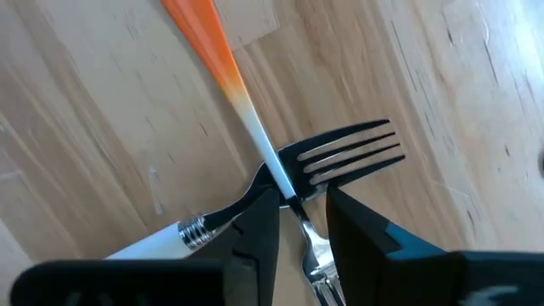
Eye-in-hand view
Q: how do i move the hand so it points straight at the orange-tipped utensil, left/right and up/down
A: 4.2 cm to the left / 6.9 cm up
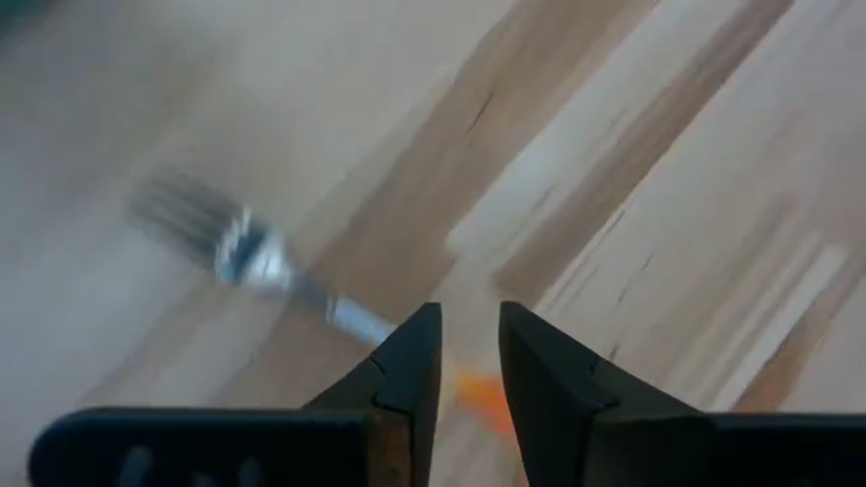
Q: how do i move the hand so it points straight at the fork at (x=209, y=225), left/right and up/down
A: 9.3 cm to the left / 0.8 cm up
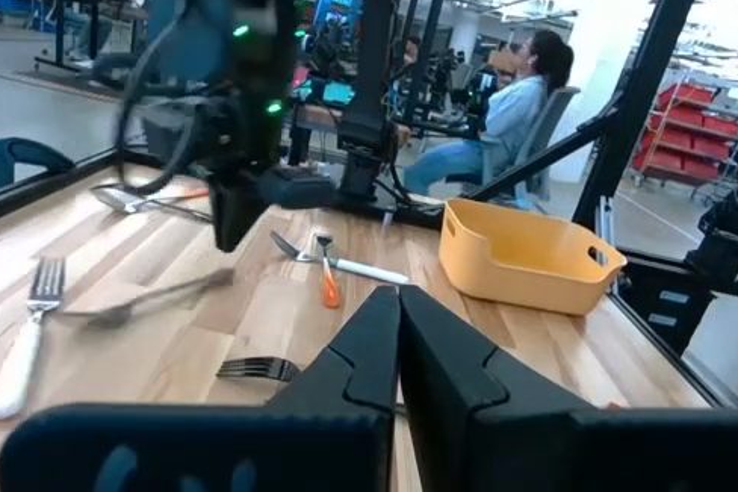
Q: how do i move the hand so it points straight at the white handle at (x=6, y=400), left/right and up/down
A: 22.0 cm to the left / 14.3 cm down
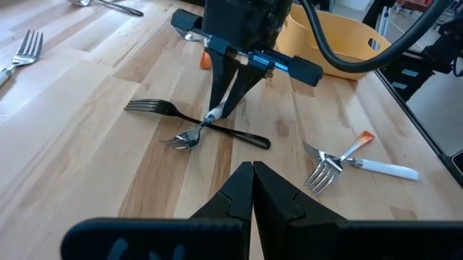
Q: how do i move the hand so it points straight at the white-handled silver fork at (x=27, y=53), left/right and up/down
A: 27.4 cm to the left / 4.8 cm up
